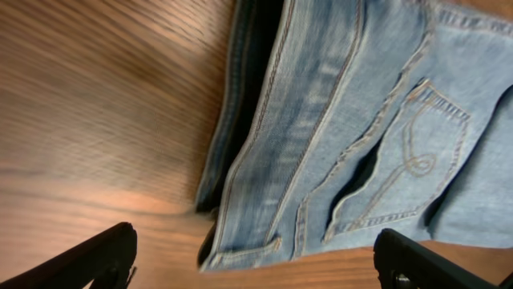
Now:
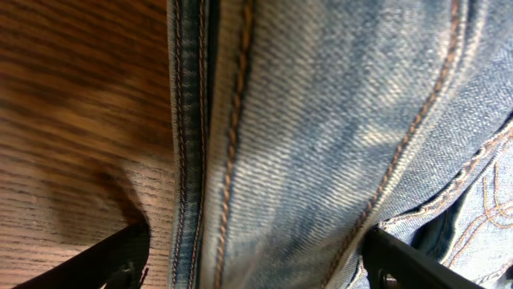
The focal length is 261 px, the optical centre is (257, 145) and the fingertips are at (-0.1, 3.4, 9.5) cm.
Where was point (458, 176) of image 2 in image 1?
[374, 120]
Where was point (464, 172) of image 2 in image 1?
[378, 117]
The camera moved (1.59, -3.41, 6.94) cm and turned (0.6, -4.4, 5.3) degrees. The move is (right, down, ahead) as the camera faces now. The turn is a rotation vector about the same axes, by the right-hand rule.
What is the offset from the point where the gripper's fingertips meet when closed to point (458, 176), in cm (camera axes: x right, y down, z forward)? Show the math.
In image 1: (374, 120)
Lens distortion: small
With the camera's turn undone = (374, 120) rotated by (-0.6, 4.4, -5.3) degrees = (396, 110)
Parallax in y = 110 - 176 = -66 px
Pixels from centre = 110 - 145 = -35 px
Depth = (focal length * move down - pixels from centre * move ahead) / parallax = (261 * (-3.41) - (-35) * 6.94) / (-66) = (-890.01 - (-242.9)) / (-66) = -647.11 / (-66) = 9.8 cm
Right of the camera = (x - centre x) * depth / focal length = (458 - 257) * 9.8 / 261 = 7.5 cm
Down from the camera = (y - centre y) * depth / focal length = (176 - 145) * 9.8 / 261 = 1.2 cm
Offset = (right, down, depth) - fingertips = (7.5, 1.2, 9.8) - (-0.1, 3.4, 9.5) = (7.6, -2.2, 0.3) cm
Is that point where the fingertips would close? no
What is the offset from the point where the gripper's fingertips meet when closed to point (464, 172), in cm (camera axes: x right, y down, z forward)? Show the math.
In image 1: (378, 117)
Lens distortion: small
With the camera's turn undone = (378, 117) rotated by (-0.6, 4.4, -5.3) degrees = (400, 106)
Parallax in y = 106 - 172 = -66 px
Pixels from centre = 106 - 145 = -39 px
Depth = (focal length * move down - pixels from centre * move ahead) / parallax = (261 * (-3.41) - (-39) * 6.94) / (-66) = (-890.01 - (-270.66)) / (-66) = -619.35 / (-66) = 9.4 cm
Right of the camera = (x - centre x) * depth / focal length = (464 - 257) * 9.4 / 261 = 7.5 cm
Down from the camera = (y - centre y) * depth / focal length = (172 - 145) * 9.4 / 261 = 1.0 cm
Offset = (right, down, depth) - fingertips = (7.5, 1.0, 9.4) - (-0.1, 3.4, 9.5) = (7.6, -2.4, -0.1) cm
Is that point where the fingertips would close? no
